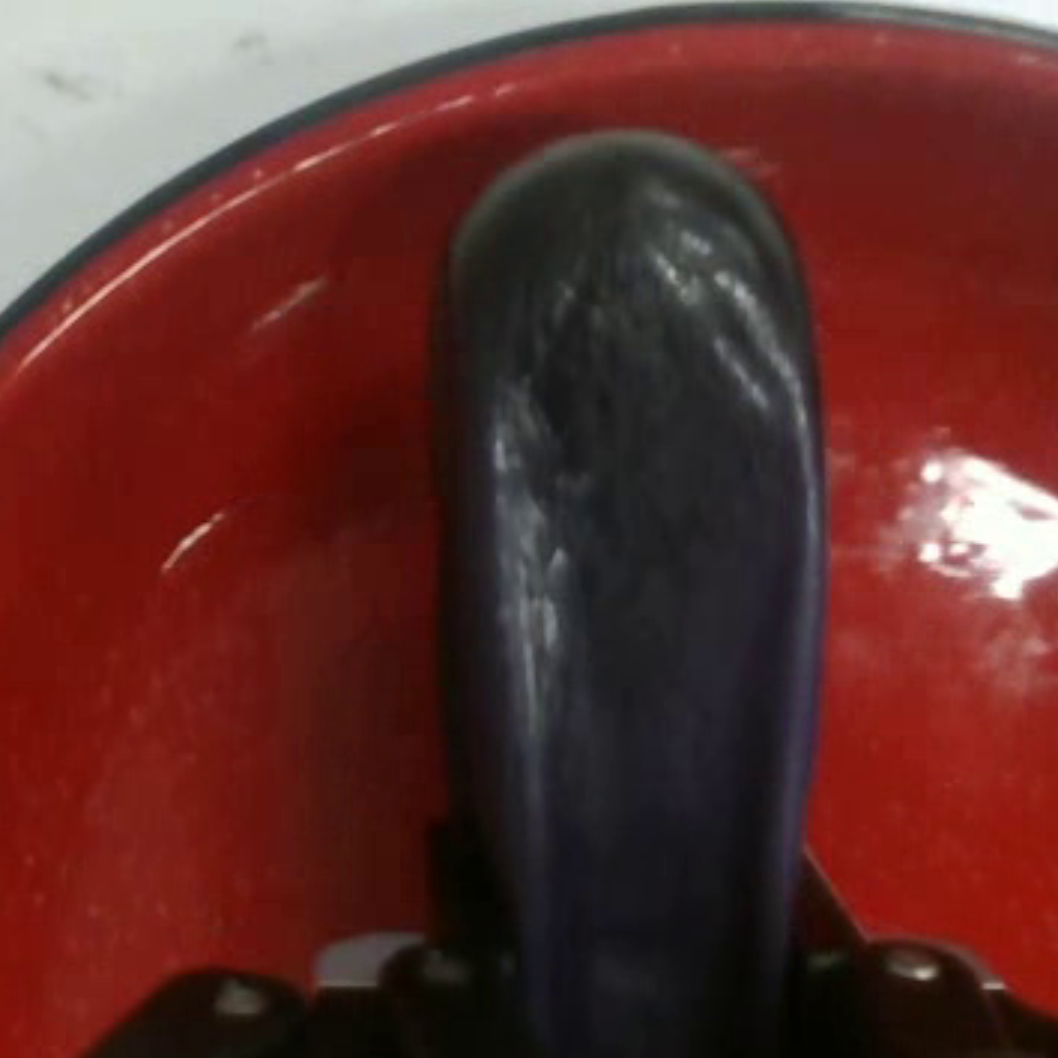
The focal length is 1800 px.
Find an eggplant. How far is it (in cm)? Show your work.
Pixel: (635, 626)
Edges: (444, 662), (823, 653)
Size in pixels = √((823 - 444)² + (662 - 653)²) = 379 px
Physical size ≈ 3.3 cm
Distance = focal length · physical size / size in pixels = 1800 · 3.3 / 379 = 15.7 cm
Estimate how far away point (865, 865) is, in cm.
23.0
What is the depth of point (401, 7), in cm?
25.2
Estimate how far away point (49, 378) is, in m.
0.220
